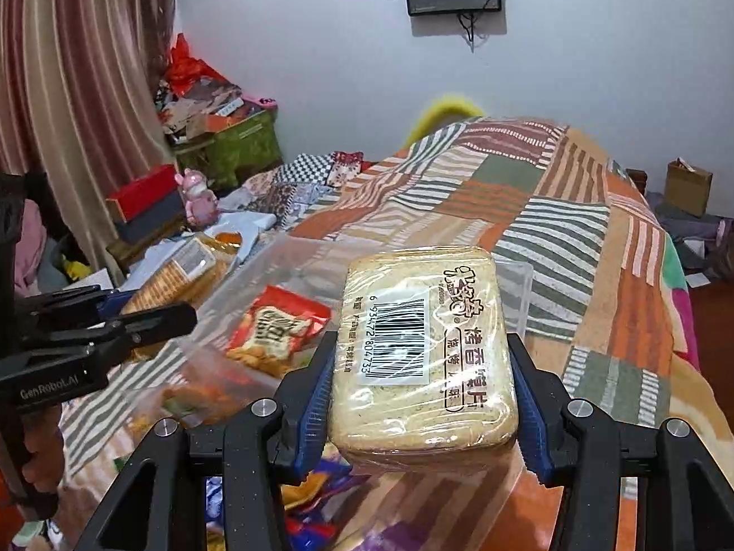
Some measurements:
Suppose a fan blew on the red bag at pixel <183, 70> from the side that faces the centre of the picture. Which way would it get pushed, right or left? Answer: left
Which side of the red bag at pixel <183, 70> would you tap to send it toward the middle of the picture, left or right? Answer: left
